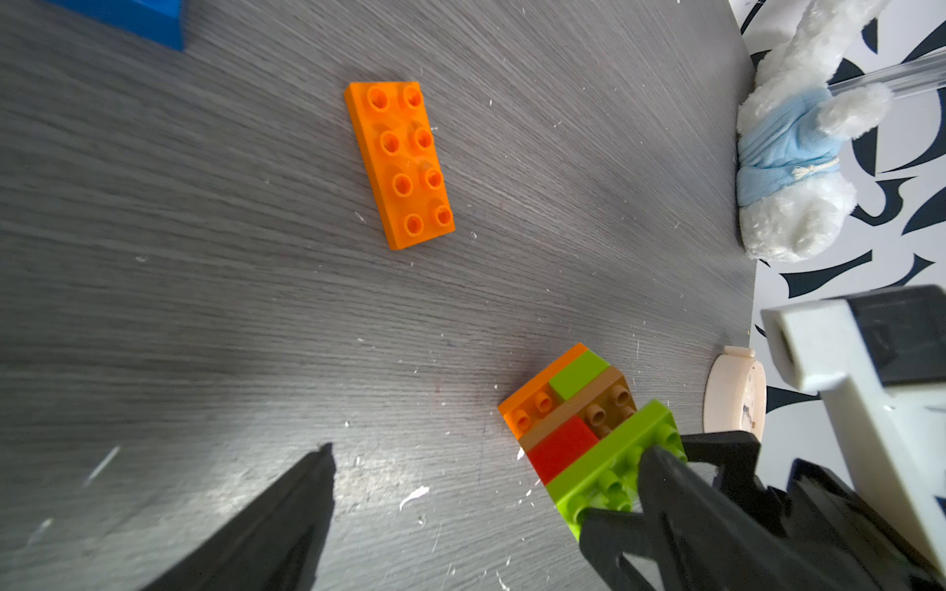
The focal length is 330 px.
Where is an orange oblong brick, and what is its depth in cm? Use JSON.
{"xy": [386, 105], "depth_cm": 13.3}
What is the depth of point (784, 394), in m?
0.541
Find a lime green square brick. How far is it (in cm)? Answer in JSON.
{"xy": [596, 483], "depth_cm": 13.8}
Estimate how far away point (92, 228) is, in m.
0.094
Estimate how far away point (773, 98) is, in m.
0.432
